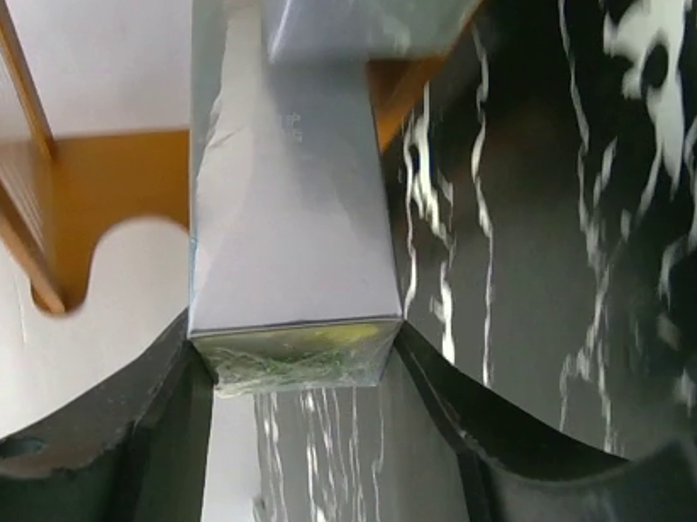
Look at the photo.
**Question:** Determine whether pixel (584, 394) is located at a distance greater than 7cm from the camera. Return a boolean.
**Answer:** true

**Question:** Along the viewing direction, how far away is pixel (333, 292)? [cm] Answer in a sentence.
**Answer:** That's 11.8cm.

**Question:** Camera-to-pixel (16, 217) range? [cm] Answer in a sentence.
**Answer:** I'd say 31.8cm.

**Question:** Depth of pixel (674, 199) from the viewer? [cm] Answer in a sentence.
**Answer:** Pixel (674, 199) sits about 11.7cm away.

